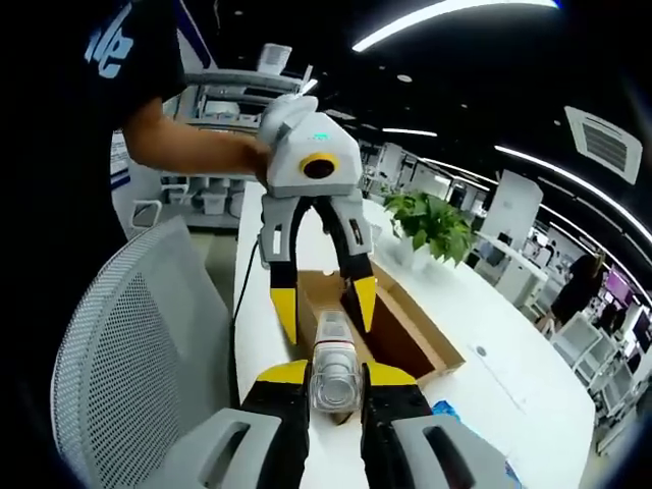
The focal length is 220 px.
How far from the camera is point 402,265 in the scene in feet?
2.738

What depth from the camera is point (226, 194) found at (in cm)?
226.5

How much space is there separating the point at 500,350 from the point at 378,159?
637.3 cm

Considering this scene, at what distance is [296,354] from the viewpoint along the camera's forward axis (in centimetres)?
35.8

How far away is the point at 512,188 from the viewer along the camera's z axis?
3.767 metres

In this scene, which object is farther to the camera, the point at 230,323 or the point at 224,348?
the point at 230,323

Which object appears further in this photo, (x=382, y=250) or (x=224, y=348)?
(x=382, y=250)

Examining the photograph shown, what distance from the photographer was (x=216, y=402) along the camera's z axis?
0.744ft

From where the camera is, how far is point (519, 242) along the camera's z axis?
378.8 cm

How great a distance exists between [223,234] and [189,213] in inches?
20.46

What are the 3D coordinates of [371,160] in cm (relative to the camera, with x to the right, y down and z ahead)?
(107.6, -306.1, 594.3)

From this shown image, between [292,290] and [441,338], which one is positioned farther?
[441,338]

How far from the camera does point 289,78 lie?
152.5 cm

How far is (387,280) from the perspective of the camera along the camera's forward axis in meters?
0.565

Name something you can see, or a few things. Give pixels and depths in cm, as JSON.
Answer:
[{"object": "open shoe box", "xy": [391, 325], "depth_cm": 38.5}]

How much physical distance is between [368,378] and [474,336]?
2.036ft

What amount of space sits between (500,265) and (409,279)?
432.9cm

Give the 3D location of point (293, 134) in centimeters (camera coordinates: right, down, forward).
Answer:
(-2.9, -8.9, 13.0)
